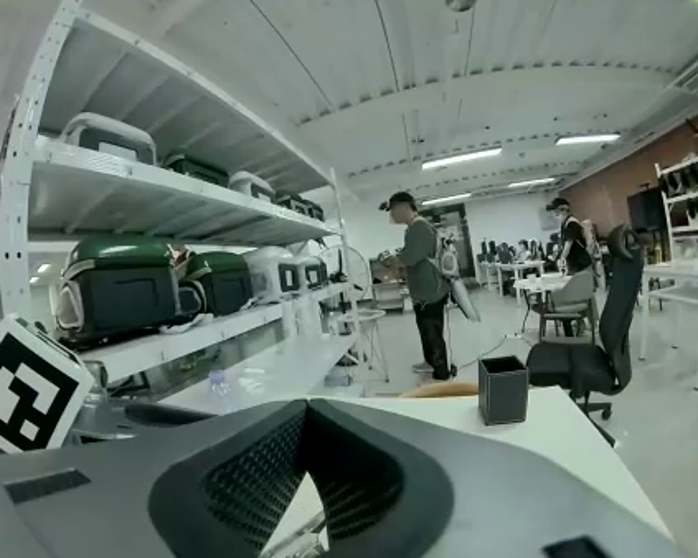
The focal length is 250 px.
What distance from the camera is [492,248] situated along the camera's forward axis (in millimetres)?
4414

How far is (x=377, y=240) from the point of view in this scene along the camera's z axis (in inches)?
171.57

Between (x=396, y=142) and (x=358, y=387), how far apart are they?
3.096 m

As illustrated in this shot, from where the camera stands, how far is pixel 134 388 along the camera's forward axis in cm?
172.9

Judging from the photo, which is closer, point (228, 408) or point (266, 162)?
point (228, 408)

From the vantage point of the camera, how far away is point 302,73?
1693 millimetres

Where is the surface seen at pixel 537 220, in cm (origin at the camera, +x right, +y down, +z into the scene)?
(368.1, -110.2, 428.8)

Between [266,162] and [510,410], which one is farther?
[266,162]

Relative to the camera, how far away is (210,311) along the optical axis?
2.526 ft

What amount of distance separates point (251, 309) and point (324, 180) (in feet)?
4.105

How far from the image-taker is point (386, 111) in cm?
228.5

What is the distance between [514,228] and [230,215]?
5.068 metres

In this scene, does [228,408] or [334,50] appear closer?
[228,408]

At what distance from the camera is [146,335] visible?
1.676 feet

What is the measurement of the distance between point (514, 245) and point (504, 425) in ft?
16.251

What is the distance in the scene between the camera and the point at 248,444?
0.238 feet

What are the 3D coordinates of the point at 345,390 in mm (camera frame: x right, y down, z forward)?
(-13, 842, 1805)
